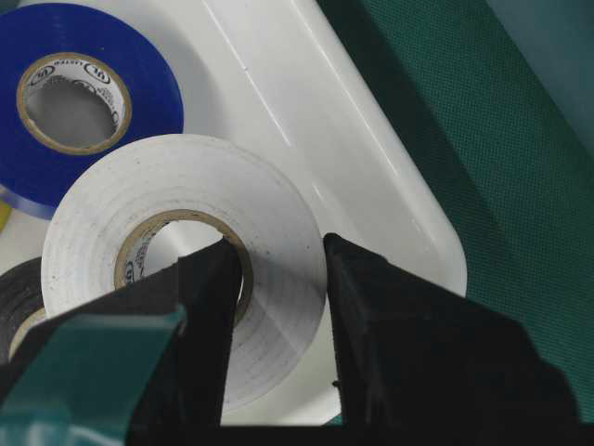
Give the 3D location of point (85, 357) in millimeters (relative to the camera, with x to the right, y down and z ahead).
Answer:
(-27, 17, 80)

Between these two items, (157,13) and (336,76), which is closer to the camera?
(336,76)

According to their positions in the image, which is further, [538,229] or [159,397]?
[538,229]

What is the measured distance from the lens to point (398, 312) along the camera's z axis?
96 millimetres

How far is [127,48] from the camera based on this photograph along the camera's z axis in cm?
22.1

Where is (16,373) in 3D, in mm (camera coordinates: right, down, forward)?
(-36, 18, 79)

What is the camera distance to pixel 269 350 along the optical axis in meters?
0.14

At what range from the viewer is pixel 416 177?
0.679 feet

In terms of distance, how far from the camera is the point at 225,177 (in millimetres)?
133

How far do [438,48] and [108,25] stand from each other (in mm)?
139

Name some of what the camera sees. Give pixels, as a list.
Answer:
- white roll (177, 255)

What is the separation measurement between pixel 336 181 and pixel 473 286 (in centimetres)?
7.5

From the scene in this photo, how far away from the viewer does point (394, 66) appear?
261mm

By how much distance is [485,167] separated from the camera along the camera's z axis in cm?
26.2

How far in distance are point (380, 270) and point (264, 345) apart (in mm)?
35

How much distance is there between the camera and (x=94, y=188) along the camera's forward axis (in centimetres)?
13.3

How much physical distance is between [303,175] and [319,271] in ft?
0.37
